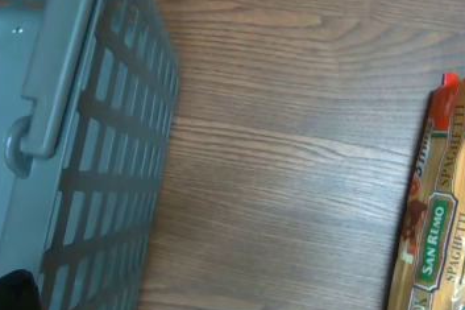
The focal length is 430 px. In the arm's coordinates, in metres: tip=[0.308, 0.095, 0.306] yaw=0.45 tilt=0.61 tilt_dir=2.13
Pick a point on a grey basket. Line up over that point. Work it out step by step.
Grey basket: pixel (7, 75)
Going straight down, the gripper lands at: (279, 229)
Offset right in the image ~ -0.285 m
Offset up in the image ~ 0.152 m
Image right, in the arm's axes = (cos(yaw), sin(yaw)) = (cos(0.45), sin(0.45)) = (0.900, 0.435)
Image up, in the arm's axes = (-sin(yaw), cos(yaw)) = (-0.435, 0.900)
Move = offset right * image right + offset up * image up = -0.285 * (0.900, 0.435) + 0.152 * (-0.435, 0.900) = (-0.323, 0.013) m
Target = tip + move = (0.308, 0.095) + (-0.323, 0.013) = (-0.015, 0.108) m
Length of the move = sqrt((-0.323)**2 + 0.013**2) = 0.323 m
Already lined up (within 0.02 m)? 0.323 >= 0.02, so no
